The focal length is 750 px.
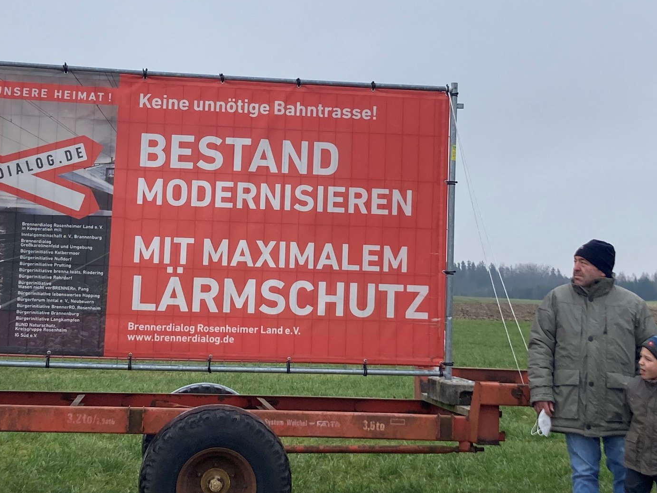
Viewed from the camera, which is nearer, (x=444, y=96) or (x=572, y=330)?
(x=572, y=330)

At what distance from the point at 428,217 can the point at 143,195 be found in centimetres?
213

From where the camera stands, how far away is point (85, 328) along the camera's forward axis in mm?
5445

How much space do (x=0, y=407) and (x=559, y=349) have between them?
3626 millimetres

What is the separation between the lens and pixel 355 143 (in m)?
5.65

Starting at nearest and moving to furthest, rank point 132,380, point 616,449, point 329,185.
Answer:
point 616,449, point 329,185, point 132,380

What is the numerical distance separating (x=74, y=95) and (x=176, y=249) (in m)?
1.37

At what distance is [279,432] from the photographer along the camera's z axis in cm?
494

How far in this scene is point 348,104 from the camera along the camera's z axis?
567 cm

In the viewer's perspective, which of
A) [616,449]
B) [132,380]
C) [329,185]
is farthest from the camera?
[132,380]

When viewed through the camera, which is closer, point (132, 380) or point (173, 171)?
point (173, 171)

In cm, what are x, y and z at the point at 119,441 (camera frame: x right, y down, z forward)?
(-229, 214, 820)

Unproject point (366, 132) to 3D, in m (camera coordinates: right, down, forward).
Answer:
(0.29, -0.87, 5.66)

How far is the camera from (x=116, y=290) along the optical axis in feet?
17.9

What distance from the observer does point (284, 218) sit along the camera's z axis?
559 centimetres

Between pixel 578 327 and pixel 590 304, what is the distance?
0.19m

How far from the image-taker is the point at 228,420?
15.3ft

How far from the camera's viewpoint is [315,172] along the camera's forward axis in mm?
5625

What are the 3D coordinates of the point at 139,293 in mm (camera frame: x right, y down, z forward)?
(-1381, 347, 5473)

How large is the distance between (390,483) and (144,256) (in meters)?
3.09

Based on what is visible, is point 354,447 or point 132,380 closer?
point 354,447

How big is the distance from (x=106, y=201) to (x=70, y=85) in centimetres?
90

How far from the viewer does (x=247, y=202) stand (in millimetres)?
5567
